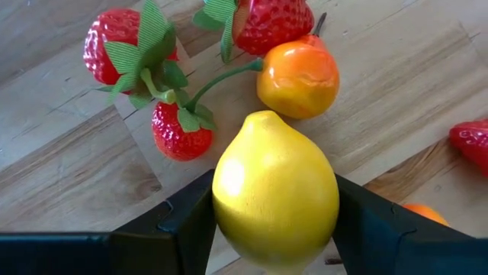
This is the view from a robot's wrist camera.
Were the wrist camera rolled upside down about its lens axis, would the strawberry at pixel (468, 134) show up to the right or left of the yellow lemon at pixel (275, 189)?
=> left
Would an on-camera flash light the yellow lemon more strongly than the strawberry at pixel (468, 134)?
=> yes
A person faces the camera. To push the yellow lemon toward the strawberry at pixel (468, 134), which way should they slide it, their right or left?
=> left
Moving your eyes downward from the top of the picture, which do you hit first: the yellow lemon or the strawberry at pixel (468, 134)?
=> the strawberry
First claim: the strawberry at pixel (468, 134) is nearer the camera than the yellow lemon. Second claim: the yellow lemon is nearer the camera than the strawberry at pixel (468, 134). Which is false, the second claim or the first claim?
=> the first claim
